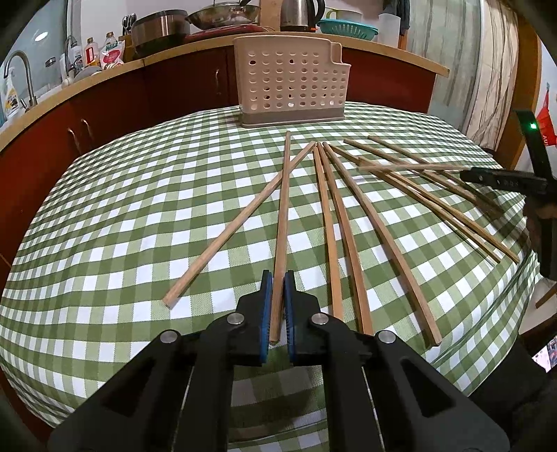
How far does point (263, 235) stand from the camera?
6.14 inches

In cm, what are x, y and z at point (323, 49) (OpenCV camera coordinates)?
(6.6, -25.8, 23.2)

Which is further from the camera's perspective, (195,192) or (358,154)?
(358,154)

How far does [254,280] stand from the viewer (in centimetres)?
13.1

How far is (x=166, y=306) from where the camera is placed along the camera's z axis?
4.57 inches

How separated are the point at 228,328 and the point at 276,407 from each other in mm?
57

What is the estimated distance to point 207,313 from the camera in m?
0.115

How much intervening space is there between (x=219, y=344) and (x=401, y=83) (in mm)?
820

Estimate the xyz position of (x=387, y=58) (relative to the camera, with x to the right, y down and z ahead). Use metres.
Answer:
(0.352, -0.538, 0.466)

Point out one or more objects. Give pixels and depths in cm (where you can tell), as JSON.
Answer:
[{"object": "teal basket", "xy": [348, 27]}, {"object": "sink tap", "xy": [30, 85]}, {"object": "wooden counter", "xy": [208, 45]}, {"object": "green checked tablecloth", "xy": [104, 222], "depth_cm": 16.7}, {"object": "beige perforated utensil holder", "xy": [290, 81], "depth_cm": 26.3}]

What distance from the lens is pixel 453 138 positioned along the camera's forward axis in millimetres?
359

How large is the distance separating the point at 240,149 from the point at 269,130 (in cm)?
7.0

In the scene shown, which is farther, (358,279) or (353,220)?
(353,220)

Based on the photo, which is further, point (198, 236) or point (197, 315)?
point (198, 236)

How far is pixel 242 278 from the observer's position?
0.434ft

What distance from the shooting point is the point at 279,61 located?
23.6 cm

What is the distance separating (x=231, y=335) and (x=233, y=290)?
0.197ft

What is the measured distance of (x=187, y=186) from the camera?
0.201 metres
